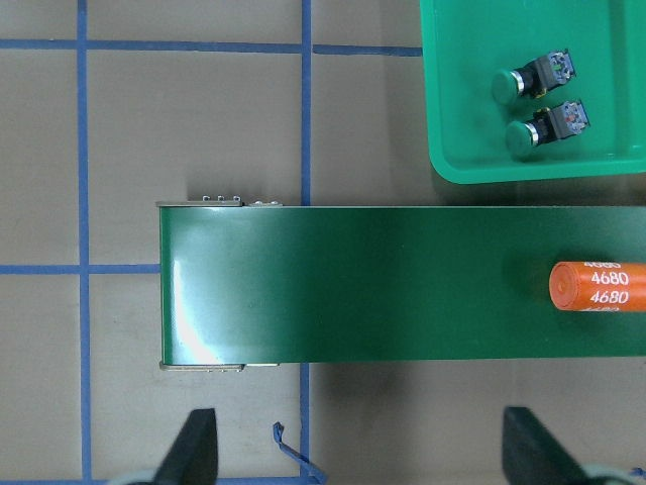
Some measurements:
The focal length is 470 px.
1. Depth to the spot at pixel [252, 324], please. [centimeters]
Depth: 44.2 cm.
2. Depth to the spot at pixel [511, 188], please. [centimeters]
Depth: 52.5 cm.
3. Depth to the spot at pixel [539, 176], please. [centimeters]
Depth: 49.6 cm.
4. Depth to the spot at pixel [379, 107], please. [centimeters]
Depth: 51.5 cm.
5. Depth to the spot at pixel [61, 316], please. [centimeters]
Depth: 50.6 cm.
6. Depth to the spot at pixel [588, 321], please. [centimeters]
Depth: 46.0 cm.
